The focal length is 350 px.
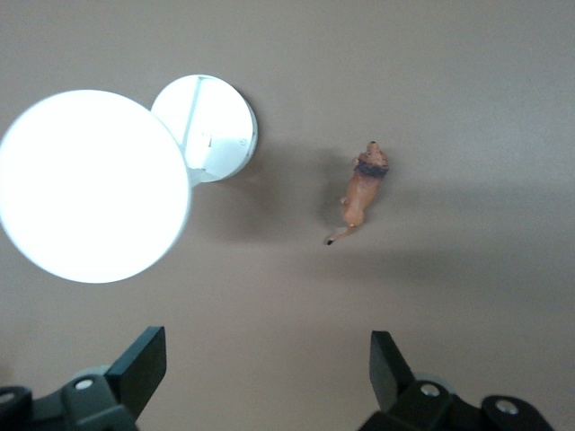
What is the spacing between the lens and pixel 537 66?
0.391 metres

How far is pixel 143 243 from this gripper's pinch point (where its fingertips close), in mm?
105

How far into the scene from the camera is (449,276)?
0.434m

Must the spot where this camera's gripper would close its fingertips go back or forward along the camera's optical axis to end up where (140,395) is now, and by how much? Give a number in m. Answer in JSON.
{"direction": "back", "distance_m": 0.037}

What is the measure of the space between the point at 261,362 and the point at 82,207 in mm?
335

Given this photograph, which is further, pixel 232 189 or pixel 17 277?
pixel 17 277

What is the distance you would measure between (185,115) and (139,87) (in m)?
0.083

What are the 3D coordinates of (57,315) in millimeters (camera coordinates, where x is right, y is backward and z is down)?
(-316, -470, 131)

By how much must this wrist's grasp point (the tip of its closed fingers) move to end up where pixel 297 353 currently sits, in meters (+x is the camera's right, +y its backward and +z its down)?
(0.020, -0.296, 0.115)

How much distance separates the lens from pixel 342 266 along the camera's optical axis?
17.26 inches

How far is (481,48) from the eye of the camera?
391 millimetres

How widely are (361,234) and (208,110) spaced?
23.1 centimetres

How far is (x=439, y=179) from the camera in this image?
41.6 centimetres

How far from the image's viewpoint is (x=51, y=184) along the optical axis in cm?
20.7

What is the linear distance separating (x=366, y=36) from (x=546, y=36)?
200 mm

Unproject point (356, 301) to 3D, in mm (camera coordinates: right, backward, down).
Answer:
(84, -445, 105)

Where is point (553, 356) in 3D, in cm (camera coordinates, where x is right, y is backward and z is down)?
(33.9, -44.5, 17.6)

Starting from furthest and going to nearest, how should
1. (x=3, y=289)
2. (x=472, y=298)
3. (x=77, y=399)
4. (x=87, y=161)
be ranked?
(x=3, y=289) → (x=472, y=298) → (x=87, y=161) → (x=77, y=399)

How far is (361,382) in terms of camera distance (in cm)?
46.3

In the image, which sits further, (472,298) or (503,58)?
(472,298)

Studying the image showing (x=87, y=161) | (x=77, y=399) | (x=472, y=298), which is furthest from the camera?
(x=472, y=298)

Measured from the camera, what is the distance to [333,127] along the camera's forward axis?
412 mm

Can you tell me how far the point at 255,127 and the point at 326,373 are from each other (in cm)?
32.8

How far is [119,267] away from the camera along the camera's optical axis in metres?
0.214

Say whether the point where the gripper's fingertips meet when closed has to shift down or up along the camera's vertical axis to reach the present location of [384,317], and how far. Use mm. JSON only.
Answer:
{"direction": "down", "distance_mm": 64}

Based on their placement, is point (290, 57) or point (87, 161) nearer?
point (87, 161)
